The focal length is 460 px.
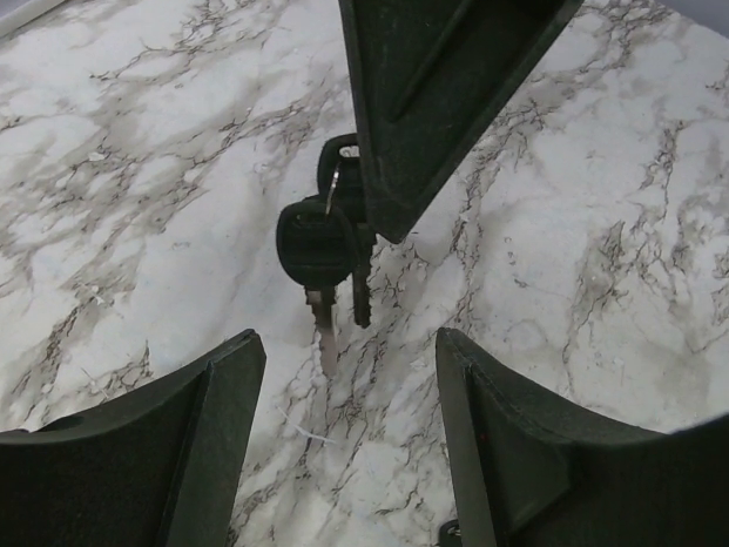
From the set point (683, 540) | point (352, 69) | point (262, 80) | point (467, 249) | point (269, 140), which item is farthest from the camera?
point (262, 80)

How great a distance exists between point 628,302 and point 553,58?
252 mm

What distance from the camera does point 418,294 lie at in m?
0.32

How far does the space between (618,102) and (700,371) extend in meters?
0.25

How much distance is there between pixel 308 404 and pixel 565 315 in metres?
0.19

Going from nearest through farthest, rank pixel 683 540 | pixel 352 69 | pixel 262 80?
pixel 683 540
pixel 352 69
pixel 262 80

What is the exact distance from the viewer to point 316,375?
11.47 inches

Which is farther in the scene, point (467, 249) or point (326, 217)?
point (467, 249)

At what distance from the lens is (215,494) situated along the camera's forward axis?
102 millimetres

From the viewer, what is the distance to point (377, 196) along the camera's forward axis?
0.14m

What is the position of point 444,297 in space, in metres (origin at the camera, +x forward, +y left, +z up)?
(0.322, -0.056, -0.017)

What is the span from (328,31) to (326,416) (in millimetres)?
345

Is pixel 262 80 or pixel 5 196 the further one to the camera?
pixel 262 80

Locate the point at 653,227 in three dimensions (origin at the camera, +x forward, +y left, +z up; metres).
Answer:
(0.365, -0.233, 0.037)

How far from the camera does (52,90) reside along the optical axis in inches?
14.57

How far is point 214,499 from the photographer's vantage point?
0.333 feet

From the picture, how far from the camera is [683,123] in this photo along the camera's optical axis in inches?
16.49

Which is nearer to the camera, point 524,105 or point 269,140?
point 269,140

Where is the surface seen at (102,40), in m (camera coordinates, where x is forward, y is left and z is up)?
(0.399, 0.225, 0.200)

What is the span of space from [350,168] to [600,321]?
0.852ft

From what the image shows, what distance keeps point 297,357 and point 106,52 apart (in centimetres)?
31.5

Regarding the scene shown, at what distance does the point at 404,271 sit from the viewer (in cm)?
32.8

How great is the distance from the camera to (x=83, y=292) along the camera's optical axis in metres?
0.30
